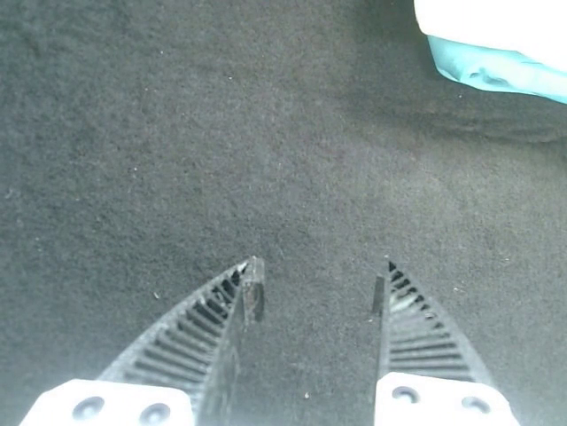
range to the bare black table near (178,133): 16.7 centimeters
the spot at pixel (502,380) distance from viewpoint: 15.6 centimeters
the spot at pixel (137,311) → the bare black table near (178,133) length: 7.2 centimeters
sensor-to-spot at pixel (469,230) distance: 17.2 centimeters
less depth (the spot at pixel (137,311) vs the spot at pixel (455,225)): The spot at pixel (137,311)
